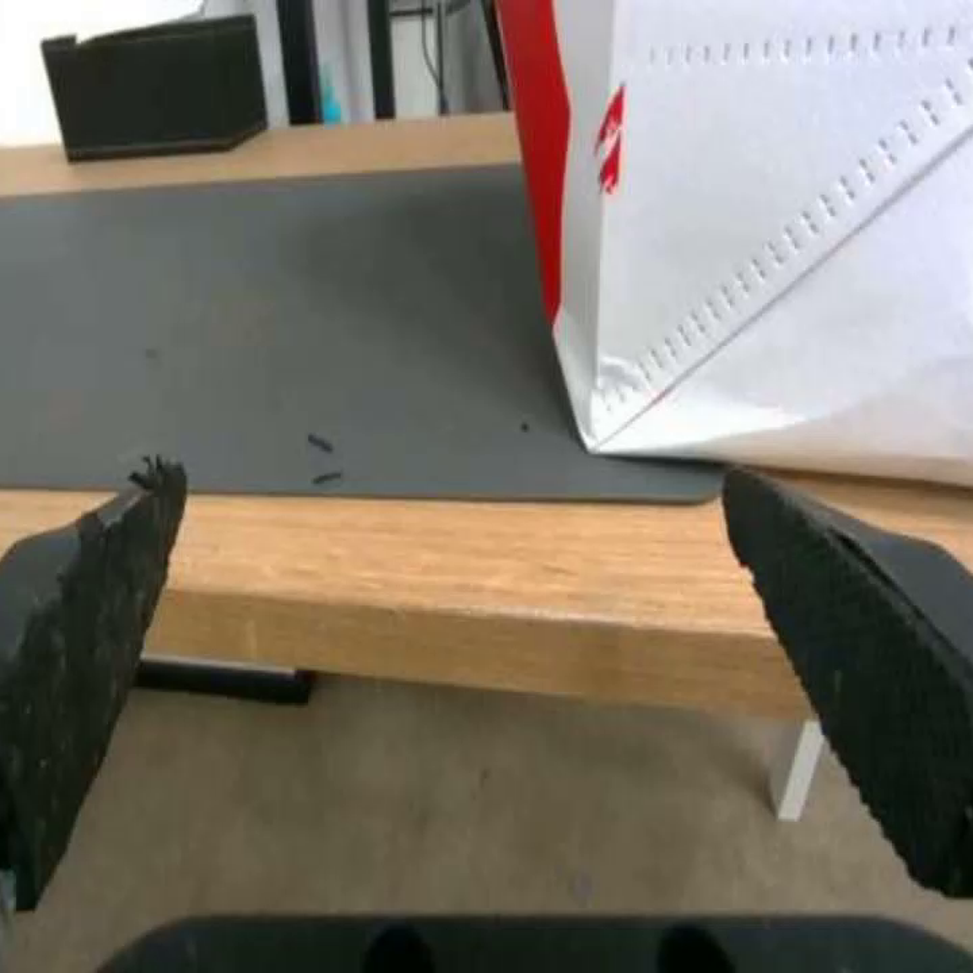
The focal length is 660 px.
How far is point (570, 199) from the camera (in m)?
0.236
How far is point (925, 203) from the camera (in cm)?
18.4
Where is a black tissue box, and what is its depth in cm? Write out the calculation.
Pixel: (164, 89)
Edge pixels: (54, 101), (261, 78)
Span in the image = sqrt((261 - 54)**2 + (101 - 78)**2) = 208 px
True span ~ 22.9 cm
Distance = focal length * true span / span in the image = 660 * 22.9 / 208 = 72.7 cm
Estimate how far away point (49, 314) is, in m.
0.402
